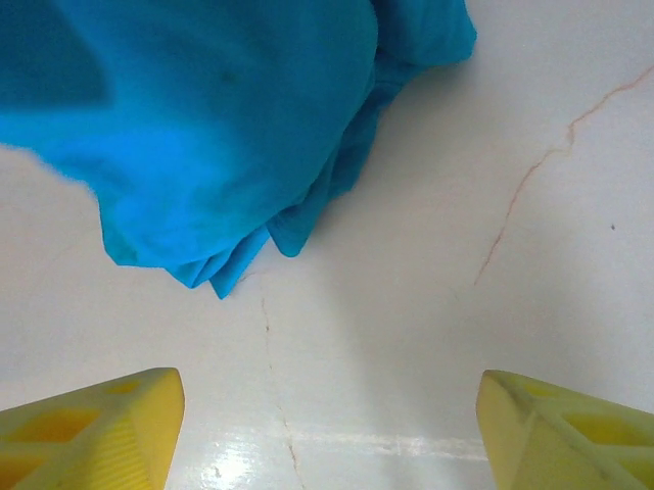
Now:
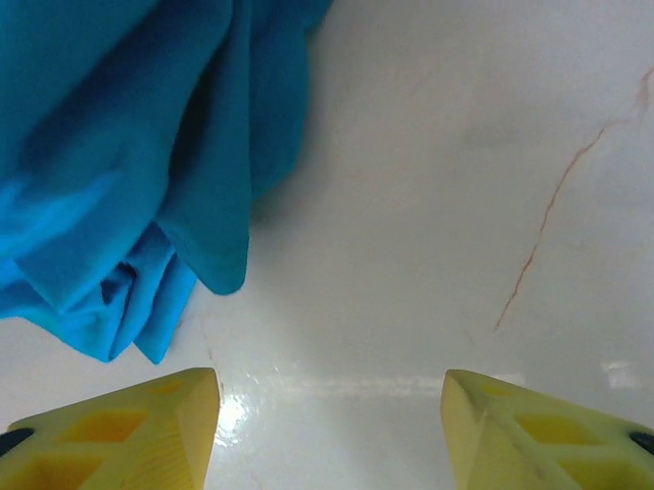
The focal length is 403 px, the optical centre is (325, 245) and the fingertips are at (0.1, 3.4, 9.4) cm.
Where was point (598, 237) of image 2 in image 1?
[544, 224]
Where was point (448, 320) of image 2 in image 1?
[439, 280]
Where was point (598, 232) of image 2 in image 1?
[544, 221]
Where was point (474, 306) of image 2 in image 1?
[459, 270]
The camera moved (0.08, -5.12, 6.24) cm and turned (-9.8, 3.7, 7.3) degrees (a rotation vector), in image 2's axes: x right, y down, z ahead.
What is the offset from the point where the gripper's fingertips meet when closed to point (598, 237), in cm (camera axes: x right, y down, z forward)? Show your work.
Match in image 1: (544, 224)
Lens distortion: small
Without the rotation = (544, 224) rotated by (9.8, -3.7, -7.3) degrees = (508, 129)
Shift in y = 129 − 237 = -108 px
Pixels from centre = 129 − 245 = -116 px
Depth = (focal length × move down − pixels from centre × move ahead) ÷ shift = (403 × (-5.12) − (-116) × 6.24) ÷ (-108) = (-2063.36 − (-723.84)) ÷ (-108) = -1339.52 ÷ (-108) = 12.4 cm
Right of the camera = (x − centre x) × depth ÷ focal length = (598 − 325) × 12.4 ÷ 403 = 8.4 cm
Down from the camera = (y − centre y) × depth ÷ focal length = (237 − 245) × 12.4 ÷ 403 = -0.2 cm
From the fingertips = (right, down, depth) − fingertips = (8.4, -0.2, 12.4) − (0.1, 3.4, 9.4) = (8.3, -3.6, 3.0) cm
Between the fingers? no
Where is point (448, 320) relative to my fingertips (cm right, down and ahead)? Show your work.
Match in image 1: (439, 280)
Lens distortion: small
Without the rotation = (439, 280) rotated by (9.8, -3.7, -7.3) degrees = (411, 198)
Shift in y = 198 − 320 = -122 px
Pixels from centre = 198 − 245 = -47 px
Depth = (focal length × move down − pixels from centre × move ahead) ÷ shift = (403 × (-5.12) − (-47) × 6.24) ÷ (-122) = (-2063.36 − (-293.28)) ÷ (-122) = -1770.08 ÷ (-122) = 14.5 cm
Right of the camera = (x − centre x) × depth ÷ focal length = (448 − 325) × 14.5 ÷ 403 = 4.4 cm
Down from the camera = (y − centre y) × depth ÷ focal length = (320 − 245) × 14.5 ÷ 403 = 2.7 cm
From the fingertips = (right, down, depth) − fingertips = (4.4, 2.7, 14.5) − (0.1, 3.4, 9.4) = (4.3, -0.7, 5.1) cm
Between the fingers? no
